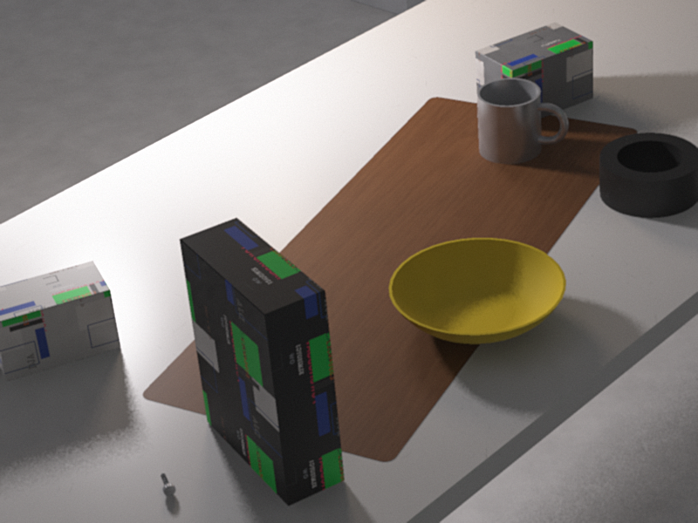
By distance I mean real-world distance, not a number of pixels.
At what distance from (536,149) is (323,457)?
0.651 meters

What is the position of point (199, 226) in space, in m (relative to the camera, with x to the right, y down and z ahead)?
(-0.175, -0.041, 1.993)

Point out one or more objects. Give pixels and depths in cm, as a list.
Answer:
- bolt (167, 486): 157.6 cm
- box (264, 358): 147.7 cm

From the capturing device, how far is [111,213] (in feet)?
6.671

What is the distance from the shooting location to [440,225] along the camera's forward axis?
6.404ft

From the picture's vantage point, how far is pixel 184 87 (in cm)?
392.9

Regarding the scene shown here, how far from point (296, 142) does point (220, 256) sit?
0.642 m

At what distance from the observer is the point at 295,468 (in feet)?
5.049

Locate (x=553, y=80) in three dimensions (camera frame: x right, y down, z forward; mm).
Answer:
(256, -227, 2135)

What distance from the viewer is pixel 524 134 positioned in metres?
2.042

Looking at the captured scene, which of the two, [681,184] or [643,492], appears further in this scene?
[643,492]

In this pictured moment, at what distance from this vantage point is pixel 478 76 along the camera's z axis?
7.087 feet

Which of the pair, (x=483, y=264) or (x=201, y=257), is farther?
(x=483, y=264)

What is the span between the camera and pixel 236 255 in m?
1.526

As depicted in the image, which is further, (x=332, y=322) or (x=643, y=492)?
(x=643, y=492)

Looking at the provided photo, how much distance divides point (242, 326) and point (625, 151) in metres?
0.665

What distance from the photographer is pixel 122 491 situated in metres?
1.593

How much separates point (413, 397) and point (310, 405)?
19.2 centimetres
